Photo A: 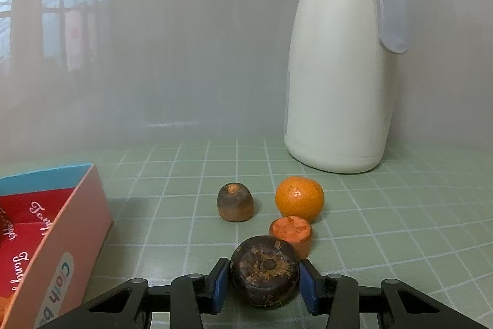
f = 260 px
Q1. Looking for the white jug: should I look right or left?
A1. Right.

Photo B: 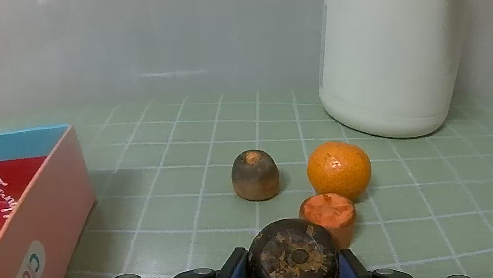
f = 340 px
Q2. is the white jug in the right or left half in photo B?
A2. Right.

